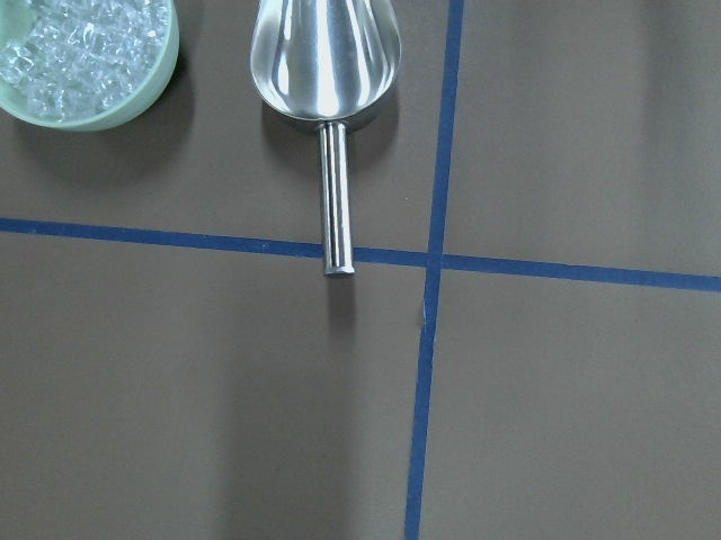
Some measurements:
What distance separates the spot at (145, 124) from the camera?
37.5 cm.
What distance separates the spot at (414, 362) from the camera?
35.0 cm.
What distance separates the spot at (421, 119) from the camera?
36.3 cm.
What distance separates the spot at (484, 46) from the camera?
36.4 cm.
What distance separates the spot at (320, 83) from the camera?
34.5 cm.
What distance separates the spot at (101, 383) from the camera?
36.3 cm.
